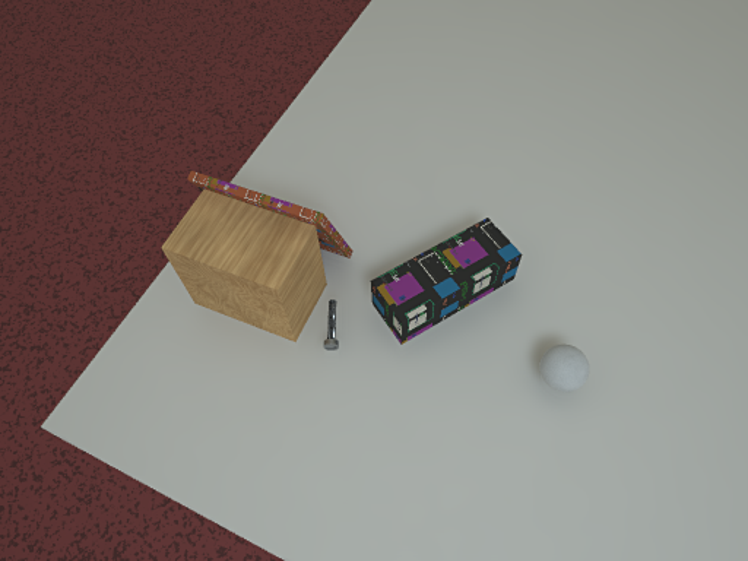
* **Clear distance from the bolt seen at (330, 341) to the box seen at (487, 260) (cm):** 3.6 cm
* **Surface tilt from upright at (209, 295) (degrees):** 0 deg
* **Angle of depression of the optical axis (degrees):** 58 deg
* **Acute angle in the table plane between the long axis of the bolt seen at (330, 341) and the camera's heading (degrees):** 2 deg
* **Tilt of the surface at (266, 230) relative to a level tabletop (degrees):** 0 deg
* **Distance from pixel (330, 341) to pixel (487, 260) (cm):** 16.8 cm
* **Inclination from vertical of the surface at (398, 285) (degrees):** 90 deg
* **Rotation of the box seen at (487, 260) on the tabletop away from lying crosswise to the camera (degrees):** 32 deg
